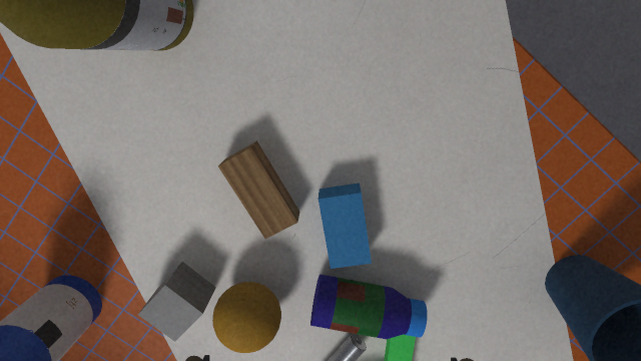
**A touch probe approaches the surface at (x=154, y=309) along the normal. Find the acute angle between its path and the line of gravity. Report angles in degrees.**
0°

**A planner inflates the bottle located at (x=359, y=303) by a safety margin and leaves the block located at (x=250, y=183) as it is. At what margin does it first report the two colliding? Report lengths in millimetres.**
52 millimeters

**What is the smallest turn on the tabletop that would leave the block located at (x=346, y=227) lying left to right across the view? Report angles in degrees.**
81°

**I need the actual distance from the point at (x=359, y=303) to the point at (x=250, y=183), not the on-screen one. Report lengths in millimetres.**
128 millimeters

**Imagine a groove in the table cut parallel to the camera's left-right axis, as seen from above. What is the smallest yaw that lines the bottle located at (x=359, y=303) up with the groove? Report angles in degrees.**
11°

